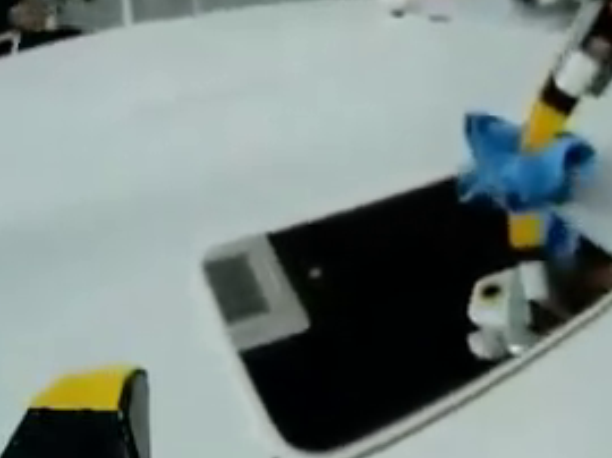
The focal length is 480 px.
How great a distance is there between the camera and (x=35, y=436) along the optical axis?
0.268 ft

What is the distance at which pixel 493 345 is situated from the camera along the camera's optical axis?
227 mm

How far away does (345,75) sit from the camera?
0.60 meters

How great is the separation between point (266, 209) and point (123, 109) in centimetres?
30.4

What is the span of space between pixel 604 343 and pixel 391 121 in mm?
313

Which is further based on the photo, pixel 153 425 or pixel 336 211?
pixel 336 211

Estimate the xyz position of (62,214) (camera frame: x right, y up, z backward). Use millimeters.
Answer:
(-204, 6, -365)

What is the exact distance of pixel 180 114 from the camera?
0.52 m

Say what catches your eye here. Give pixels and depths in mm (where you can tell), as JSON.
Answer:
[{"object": "round white table", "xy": [62, 200], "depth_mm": 382}, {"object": "flat mirror", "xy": [381, 300]}]

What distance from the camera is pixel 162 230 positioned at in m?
0.34

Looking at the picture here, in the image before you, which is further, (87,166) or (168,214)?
(87,166)

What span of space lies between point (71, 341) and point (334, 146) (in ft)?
0.92

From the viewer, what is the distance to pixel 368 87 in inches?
21.86

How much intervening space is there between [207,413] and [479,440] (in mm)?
124

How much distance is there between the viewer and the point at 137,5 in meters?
1.57

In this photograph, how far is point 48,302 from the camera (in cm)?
28.0

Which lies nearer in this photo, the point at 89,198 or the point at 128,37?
the point at 89,198

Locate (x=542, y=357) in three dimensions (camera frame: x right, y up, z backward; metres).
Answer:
(0.117, -0.069, -0.220)
